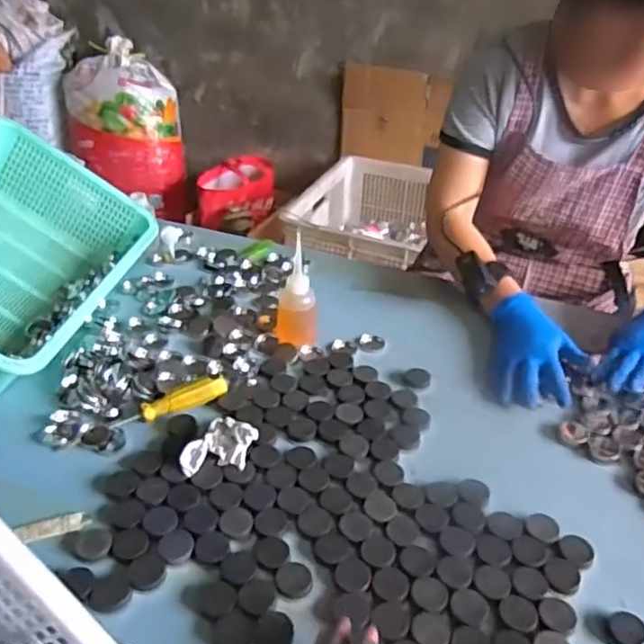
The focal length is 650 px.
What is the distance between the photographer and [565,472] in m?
0.712

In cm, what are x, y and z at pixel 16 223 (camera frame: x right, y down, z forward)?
(-46.8, -15.0, 99.7)

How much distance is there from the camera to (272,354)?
86.9 cm

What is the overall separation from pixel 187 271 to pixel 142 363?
250 mm

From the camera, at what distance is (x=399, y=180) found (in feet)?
7.219

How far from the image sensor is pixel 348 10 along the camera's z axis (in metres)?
2.013

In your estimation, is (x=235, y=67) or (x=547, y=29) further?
(x=235, y=67)

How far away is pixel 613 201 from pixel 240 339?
1.945 feet

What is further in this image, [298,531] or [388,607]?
[298,531]

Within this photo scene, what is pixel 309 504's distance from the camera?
66.6 centimetres

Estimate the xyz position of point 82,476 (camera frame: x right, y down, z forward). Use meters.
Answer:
(-0.258, 0.166, 0.699)

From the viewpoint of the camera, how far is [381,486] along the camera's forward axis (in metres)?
0.688

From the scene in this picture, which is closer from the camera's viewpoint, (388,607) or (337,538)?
(388,607)

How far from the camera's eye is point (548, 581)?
604mm

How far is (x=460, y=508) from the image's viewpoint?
0.664 m

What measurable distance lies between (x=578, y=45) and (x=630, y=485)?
594 mm

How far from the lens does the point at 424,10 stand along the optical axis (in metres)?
1.946

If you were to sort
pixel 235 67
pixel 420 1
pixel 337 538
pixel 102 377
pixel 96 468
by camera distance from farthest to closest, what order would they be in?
1. pixel 235 67
2. pixel 420 1
3. pixel 102 377
4. pixel 96 468
5. pixel 337 538

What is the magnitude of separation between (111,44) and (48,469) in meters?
1.881

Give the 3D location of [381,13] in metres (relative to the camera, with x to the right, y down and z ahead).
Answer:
(0.180, -0.933, 1.982)

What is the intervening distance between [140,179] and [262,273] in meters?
1.382

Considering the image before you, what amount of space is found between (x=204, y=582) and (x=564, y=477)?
392mm

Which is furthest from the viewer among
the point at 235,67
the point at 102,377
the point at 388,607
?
the point at 235,67
